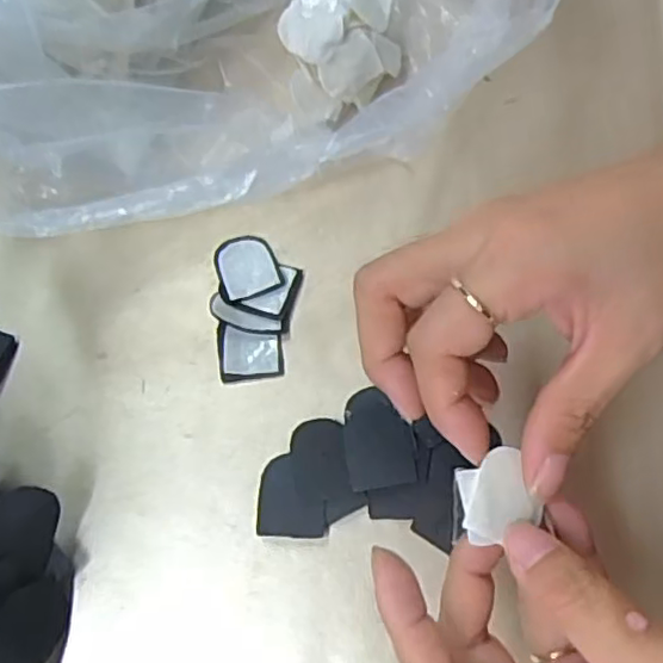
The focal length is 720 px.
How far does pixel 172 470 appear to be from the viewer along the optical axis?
307mm

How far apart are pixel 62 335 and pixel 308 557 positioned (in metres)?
0.150

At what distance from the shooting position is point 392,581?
21.0cm

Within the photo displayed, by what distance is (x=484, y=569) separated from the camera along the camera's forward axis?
22.1 centimetres

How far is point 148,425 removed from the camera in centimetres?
31.4

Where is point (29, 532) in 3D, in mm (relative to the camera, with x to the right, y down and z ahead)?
(-118, 79, 284)

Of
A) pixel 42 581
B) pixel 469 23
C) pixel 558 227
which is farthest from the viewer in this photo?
pixel 469 23

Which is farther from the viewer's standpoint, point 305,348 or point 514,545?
point 305,348

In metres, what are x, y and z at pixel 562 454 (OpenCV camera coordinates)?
(0.071, 0.038, 0.217)

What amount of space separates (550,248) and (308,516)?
0.149 meters

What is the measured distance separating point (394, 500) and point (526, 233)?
13.2cm

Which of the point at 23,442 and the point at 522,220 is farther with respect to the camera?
the point at 23,442

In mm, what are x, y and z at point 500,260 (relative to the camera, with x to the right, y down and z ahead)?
(49, -20, 207)

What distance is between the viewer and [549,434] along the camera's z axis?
0.715ft

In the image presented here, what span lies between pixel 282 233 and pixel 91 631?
0.189 meters

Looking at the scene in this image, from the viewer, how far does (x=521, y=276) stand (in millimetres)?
203

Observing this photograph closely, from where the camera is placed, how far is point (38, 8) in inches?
12.54

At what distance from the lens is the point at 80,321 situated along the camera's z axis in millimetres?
333

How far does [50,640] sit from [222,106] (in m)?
0.235

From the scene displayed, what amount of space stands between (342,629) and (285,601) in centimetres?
2.5

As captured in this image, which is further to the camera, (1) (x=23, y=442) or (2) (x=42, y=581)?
(1) (x=23, y=442)

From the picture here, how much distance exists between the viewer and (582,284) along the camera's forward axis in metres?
0.207

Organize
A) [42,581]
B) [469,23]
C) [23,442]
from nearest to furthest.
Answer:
[42,581]
[23,442]
[469,23]
